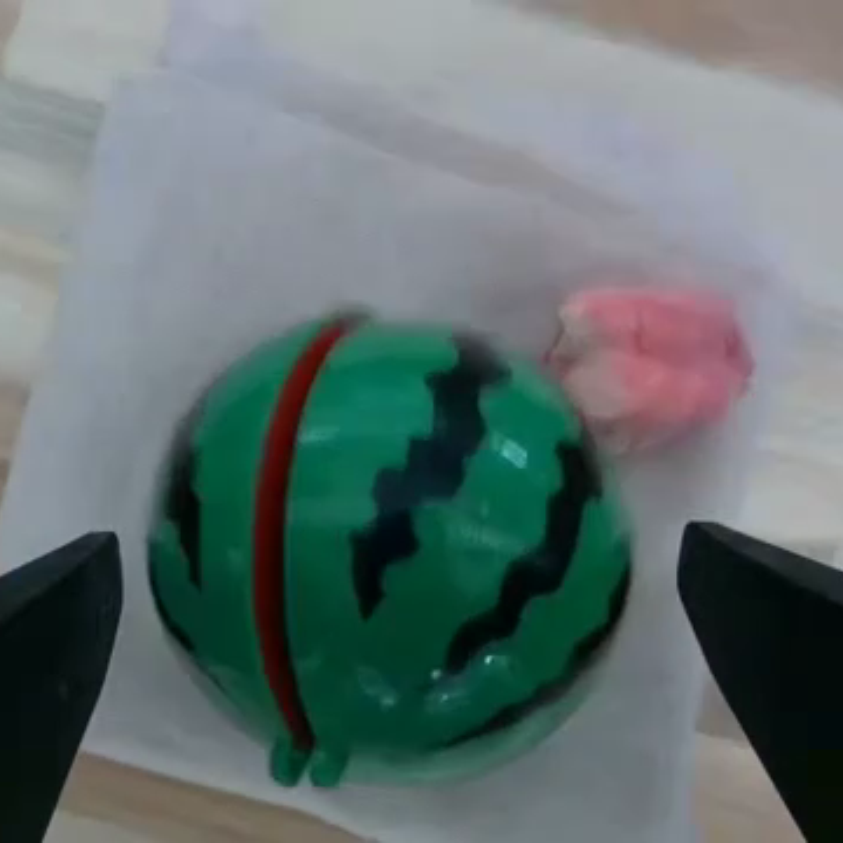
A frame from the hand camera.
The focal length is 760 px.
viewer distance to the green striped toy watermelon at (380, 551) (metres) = 0.08
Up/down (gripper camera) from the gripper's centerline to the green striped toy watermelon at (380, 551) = up
